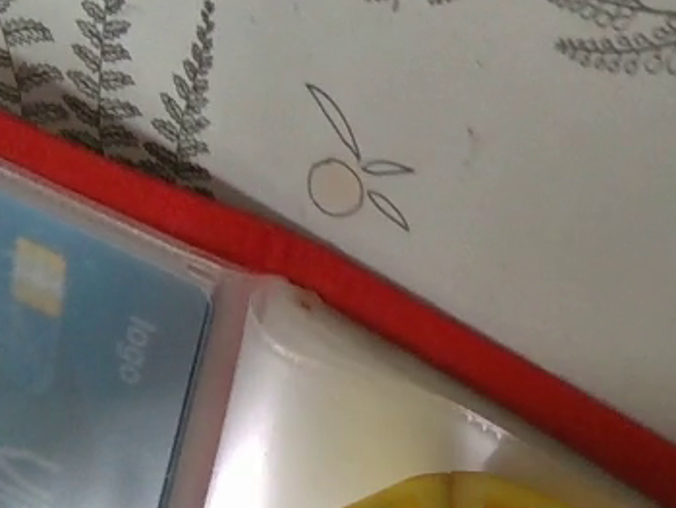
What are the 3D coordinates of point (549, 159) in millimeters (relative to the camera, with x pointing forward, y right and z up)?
(84, 24, 11)

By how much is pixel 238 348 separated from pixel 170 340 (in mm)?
10

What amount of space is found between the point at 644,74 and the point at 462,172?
0.024 meters

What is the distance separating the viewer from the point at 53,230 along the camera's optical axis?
0.113m

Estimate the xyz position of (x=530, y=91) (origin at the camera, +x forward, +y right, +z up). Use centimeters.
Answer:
(8.3, 2.2, 1.8)

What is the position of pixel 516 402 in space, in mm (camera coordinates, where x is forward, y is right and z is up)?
(92, 22, -18)

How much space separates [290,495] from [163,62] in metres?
0.064

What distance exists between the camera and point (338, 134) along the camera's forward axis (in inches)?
3.87

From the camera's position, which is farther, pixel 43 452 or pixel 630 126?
pixel 43 452

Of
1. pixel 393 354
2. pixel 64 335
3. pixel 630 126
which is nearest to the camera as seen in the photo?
pixel 630 126

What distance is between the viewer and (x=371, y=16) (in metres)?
0.091

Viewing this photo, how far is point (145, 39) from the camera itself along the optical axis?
0.369ft

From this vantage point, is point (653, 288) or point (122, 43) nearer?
point (653, 288)

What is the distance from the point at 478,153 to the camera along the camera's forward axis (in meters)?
0.088

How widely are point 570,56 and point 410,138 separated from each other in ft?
0.074

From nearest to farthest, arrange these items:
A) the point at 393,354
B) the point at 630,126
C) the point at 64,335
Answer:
the point at 630,126 < the point at 393,354 < the point at 64,335

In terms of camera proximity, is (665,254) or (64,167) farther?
(64,167)

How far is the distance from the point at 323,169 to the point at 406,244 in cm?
1.5

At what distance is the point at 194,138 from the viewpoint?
0.112 m

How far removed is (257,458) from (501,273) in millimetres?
46

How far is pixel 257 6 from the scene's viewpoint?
100mm

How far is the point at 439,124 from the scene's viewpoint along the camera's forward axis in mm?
90

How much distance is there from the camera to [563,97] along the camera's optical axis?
0.081 meters
